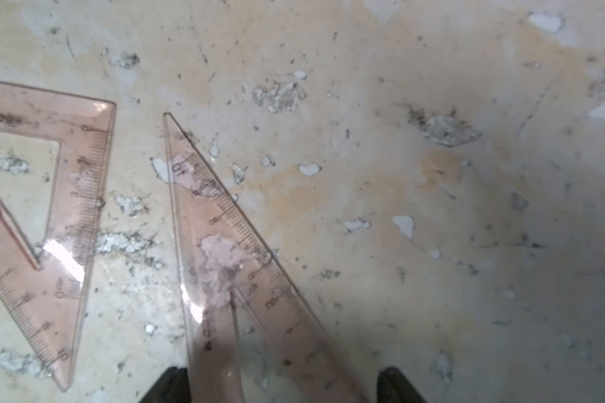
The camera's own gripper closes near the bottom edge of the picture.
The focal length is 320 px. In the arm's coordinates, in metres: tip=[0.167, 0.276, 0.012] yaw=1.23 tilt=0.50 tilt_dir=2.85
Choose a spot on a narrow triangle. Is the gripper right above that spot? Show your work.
Narrow triangle: at (227, 272)
Spot straight below the gripper: (279, 374)
Offset right in the picture ≈ -0.017 m
Offset up in the picture ≈ 0.031 m
Picture right, in the arm's axes = (cos(yaw), sin(yaw)) = (cos(1.23), sin(1.23)) = (0.334, 0.942)
Picture up, in the arm's axes = (-sin(yaw), cos(yaw)) = (-0.942, 0.334)
Move = offset right × picture right + offset up × picture up = -0.017 × (0.334, 0.942) + 0.031 × (-0.942, 0.334) = (-0.035, -0.006) m
Target = tip + move = (0.167, 0.276) + (-0.035, -0.006) = (0.132, 0.270) m
Length of the move = √((-0.035)² + (-0.006)²) = 0.036 m
Lined up (within 0.02 m)? 0.036 ≥ 0.02, so no
